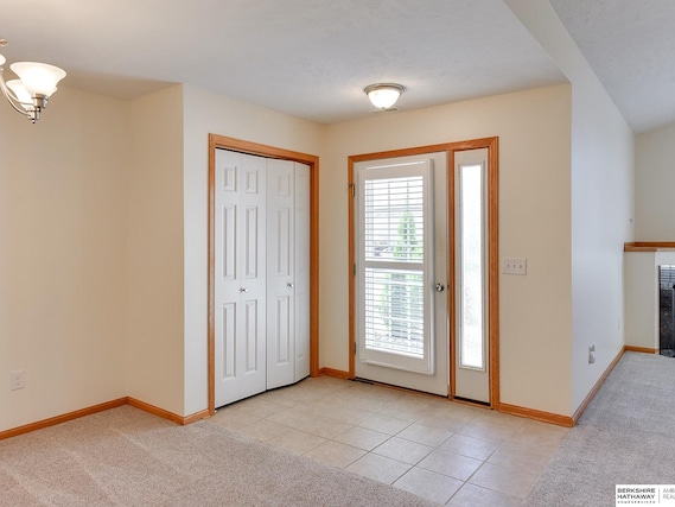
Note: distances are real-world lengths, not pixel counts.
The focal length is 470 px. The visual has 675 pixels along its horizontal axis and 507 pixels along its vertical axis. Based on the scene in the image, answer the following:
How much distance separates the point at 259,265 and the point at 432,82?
1.96 meters

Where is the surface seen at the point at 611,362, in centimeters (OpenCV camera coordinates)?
(276, 110, 488)

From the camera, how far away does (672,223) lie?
6.09 m

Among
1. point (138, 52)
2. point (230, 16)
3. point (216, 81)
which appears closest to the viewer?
point (230, 16)

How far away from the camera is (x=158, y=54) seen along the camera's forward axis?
109 inches

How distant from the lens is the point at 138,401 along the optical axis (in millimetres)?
3652

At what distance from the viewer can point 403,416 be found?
356cm

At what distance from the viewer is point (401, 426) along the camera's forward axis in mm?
3355

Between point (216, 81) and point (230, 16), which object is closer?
point (230, 16)

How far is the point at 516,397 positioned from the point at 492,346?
1.31 ft

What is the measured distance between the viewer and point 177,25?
2.40m

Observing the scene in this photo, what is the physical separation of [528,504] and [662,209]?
17.1 ft

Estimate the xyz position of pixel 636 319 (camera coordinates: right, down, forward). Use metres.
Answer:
(3.53, 0.79, 5.74)

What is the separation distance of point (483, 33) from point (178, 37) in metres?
1.64

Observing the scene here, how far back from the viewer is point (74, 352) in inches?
136

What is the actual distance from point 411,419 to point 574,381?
1.19 m

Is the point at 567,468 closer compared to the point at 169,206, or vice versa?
the point at 567,468

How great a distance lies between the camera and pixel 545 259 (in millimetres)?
3461

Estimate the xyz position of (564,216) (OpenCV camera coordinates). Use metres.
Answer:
(1.58, -0.26, 3.38)

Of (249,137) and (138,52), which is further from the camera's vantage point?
(249,137)

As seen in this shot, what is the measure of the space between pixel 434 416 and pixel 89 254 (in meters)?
2.86

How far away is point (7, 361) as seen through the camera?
3081 mm

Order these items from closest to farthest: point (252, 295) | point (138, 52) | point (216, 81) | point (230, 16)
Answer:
point (230, 16), point (138, 52), point (216, 81), point (252, 295)
